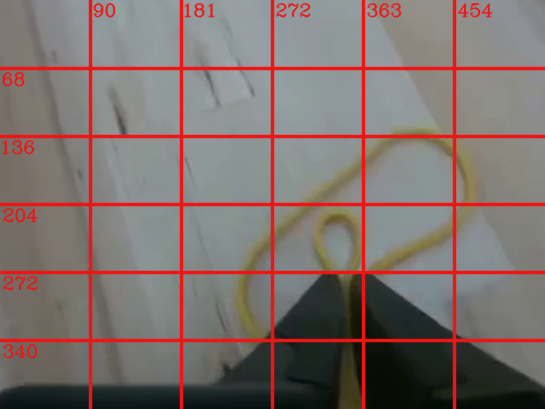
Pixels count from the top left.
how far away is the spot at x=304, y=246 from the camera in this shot 11.7 centimeters
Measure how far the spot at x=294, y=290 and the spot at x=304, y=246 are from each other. 1.1 centimeters
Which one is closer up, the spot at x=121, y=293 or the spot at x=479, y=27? the spot at x=121, y=293
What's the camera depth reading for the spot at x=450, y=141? 12.6 centimeters
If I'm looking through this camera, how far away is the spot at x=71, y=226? 12.1 centimeters
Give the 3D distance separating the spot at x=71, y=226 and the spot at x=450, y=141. 10.2 centimeters
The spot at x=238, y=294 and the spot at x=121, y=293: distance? 2.8 centimeters
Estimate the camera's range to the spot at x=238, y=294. 11.2 centimeters
